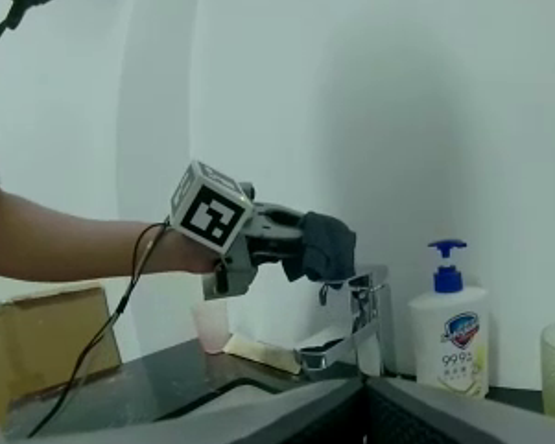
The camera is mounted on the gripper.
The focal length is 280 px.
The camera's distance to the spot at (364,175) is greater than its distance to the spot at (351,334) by 10.7 centimeters.
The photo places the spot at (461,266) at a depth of 30.7 centimeters.
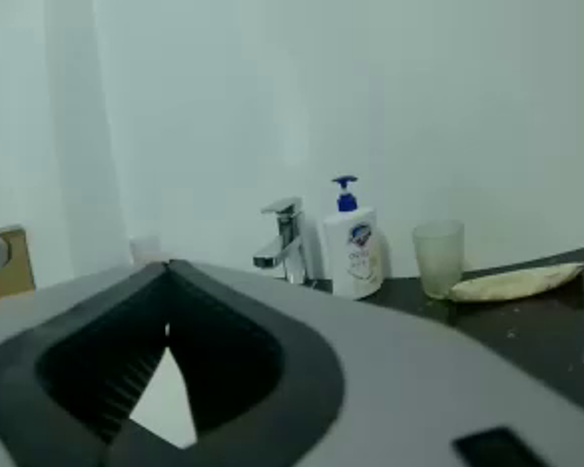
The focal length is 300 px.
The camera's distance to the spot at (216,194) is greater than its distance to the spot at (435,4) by 25.4 centimeters.
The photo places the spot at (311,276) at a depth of 70.9 centimeters.
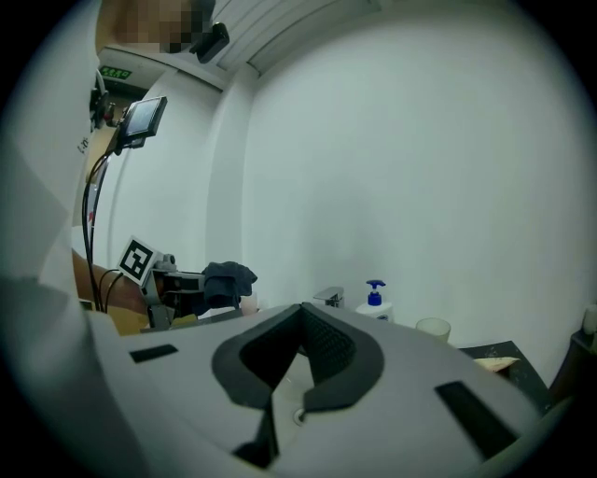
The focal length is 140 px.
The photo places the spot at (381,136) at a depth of 35.8 centimeters.
